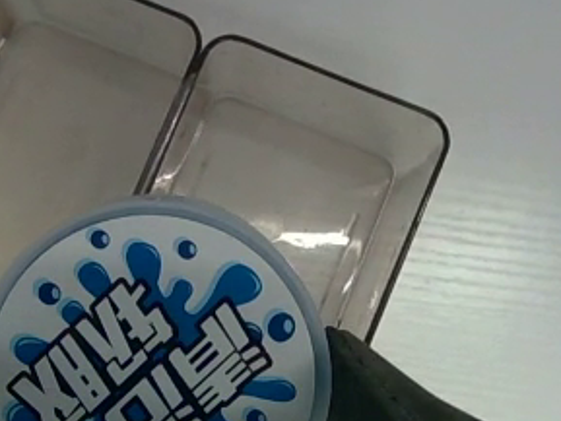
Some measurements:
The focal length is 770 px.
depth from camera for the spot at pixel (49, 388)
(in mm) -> about 134 mm
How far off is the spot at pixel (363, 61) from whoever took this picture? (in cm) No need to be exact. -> about 30 cm
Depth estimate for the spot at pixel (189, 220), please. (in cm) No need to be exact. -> about 13 cm
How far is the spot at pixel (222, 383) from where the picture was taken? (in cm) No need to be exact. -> about 14 cm
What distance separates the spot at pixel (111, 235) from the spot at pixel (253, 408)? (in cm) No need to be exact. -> about 4 cm
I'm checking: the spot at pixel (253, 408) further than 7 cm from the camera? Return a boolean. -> true
